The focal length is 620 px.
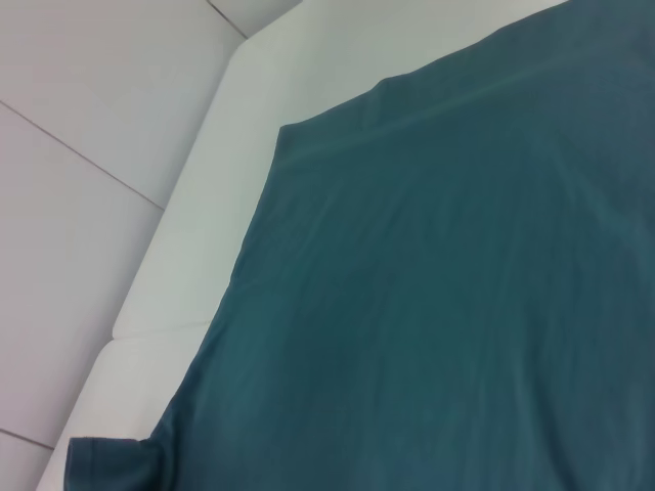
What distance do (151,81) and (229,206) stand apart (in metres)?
0.330

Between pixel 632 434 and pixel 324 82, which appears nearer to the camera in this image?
pixel 632 434

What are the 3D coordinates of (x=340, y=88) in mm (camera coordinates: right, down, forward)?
(8, -200, 778)

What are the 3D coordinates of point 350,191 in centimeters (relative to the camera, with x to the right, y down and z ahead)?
(1.7, -5.8, 63.3)

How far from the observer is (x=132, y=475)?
0.557 metres

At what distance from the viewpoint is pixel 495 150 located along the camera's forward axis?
51.4cm

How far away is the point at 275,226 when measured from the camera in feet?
2.314

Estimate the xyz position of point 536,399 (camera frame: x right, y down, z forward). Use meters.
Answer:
(0.121, 0.090, 0.372)

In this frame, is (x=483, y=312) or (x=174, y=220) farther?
(x=174, y=220)

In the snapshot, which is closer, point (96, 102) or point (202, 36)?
point (96, 102)

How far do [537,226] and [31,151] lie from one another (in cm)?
71.5

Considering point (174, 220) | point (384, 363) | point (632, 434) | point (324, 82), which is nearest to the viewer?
point (632, 434)

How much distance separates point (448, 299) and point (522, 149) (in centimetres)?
13.5

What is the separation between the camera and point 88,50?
93.9 centimetres

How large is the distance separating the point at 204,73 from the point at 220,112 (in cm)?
10.1

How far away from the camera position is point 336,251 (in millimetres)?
596

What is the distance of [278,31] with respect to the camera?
1045 mm

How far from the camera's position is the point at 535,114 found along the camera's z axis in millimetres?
504

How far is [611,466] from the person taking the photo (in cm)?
32.2

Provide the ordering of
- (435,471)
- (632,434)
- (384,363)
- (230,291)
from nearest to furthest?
(632,434)
(435,471)
(384,363)
(230,291)

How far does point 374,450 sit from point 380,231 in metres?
0.203

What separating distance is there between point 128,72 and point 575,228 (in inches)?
31.13

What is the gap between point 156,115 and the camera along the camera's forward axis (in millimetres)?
1014
